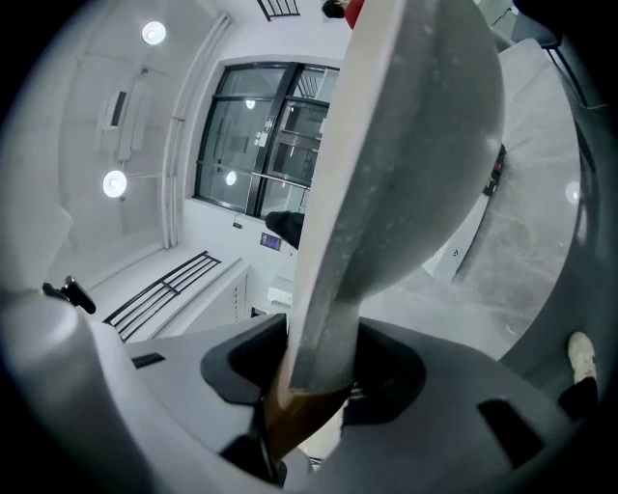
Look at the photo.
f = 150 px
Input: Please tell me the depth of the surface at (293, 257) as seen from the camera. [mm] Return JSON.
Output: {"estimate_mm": 3017}
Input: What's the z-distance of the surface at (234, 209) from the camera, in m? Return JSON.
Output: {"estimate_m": 3.142}
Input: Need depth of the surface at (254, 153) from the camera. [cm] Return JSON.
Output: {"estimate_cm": 266.2}
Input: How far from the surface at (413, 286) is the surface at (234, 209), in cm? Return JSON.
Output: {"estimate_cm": 363.6}
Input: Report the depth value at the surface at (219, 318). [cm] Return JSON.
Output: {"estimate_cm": 297.4}
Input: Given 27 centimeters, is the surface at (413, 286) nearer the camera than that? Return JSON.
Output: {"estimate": false}
